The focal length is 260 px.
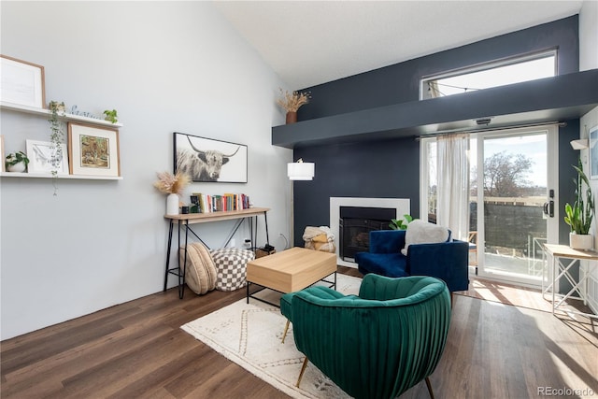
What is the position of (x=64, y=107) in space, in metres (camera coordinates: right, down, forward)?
(-2.01, -0.78, 2.25)

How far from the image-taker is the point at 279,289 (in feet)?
7.93

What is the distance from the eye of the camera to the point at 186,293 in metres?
3.02

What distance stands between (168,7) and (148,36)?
0.50 m

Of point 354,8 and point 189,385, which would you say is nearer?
point 189,385

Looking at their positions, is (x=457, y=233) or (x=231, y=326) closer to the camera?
(x=231, y=326)

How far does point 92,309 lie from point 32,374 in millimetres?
865

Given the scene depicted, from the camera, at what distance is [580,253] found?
2.37 meters

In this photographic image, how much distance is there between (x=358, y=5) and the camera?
3176 millimetres

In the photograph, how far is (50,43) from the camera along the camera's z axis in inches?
88.8

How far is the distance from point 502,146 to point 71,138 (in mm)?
4803

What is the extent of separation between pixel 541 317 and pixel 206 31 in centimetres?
497

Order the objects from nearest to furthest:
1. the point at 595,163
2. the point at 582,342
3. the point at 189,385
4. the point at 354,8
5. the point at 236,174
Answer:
the point at 189,385, the point at 582,342, the point at 595,163, the point at 354,8, the point at 236,174

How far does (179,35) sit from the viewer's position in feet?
10.5

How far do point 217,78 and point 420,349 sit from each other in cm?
383

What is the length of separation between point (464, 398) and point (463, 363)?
365 millimetres

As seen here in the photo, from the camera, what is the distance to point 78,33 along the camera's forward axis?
2.41 metres

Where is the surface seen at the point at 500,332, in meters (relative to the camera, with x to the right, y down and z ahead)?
(1.70, 1.12, 2.21)

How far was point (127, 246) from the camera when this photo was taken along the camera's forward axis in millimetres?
2768

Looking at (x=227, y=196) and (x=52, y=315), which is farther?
(x=227, y=196)

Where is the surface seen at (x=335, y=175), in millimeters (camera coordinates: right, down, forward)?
(657, -433, 4668)

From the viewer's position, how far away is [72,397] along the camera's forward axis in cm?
151

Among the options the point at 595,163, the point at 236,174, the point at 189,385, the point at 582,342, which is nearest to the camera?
the point at 189,385
